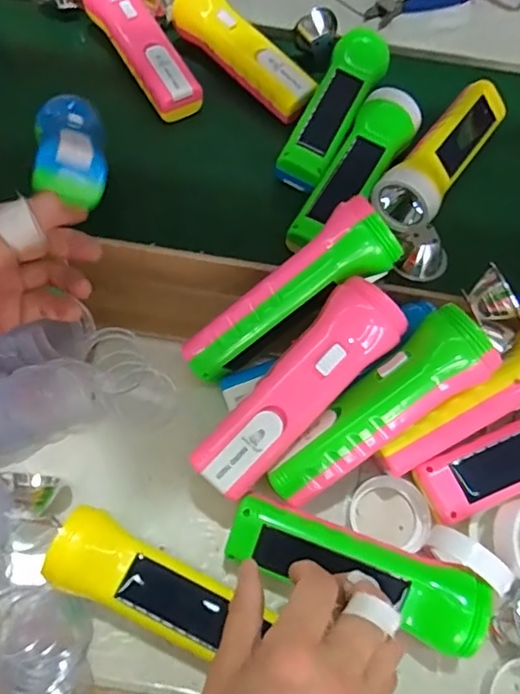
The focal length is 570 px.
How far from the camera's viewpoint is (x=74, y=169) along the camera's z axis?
1.151ft

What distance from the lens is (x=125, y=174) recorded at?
52.2cm

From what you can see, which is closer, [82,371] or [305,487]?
[305,487]

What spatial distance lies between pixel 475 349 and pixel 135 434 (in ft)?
0.766

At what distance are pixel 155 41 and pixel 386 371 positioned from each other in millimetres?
384

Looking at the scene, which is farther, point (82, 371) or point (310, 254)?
point (82, 371)

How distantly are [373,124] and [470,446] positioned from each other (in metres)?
0.286

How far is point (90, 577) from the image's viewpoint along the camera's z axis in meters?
0.325

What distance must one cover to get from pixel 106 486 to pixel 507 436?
0.891 feet

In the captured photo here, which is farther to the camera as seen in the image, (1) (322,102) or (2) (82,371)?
(1) (322,102)

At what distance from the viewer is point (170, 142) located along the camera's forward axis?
54.1cm

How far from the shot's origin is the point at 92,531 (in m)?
0.334

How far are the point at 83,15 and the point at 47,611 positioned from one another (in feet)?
1.824

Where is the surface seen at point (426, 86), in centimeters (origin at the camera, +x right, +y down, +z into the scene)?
(16.8, -26.2, 59.2)

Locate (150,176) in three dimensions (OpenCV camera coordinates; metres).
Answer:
(-0.100, -0.154, 0.523)

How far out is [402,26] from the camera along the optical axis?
0.610 meters

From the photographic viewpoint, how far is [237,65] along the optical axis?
544mm

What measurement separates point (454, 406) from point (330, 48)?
379 millimetres

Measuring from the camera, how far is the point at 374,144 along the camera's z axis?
0.492 m

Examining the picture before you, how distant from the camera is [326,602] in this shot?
27.1cm

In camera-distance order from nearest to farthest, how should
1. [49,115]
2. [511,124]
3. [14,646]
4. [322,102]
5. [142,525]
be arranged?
[14,646]
[142,525]
[49,115]
[322,102]
[511,124]

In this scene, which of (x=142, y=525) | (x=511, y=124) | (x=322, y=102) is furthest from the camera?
(x=511, y=124)

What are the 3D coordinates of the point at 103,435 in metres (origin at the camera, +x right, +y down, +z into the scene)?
(-0.112, 0.064, 0.401)
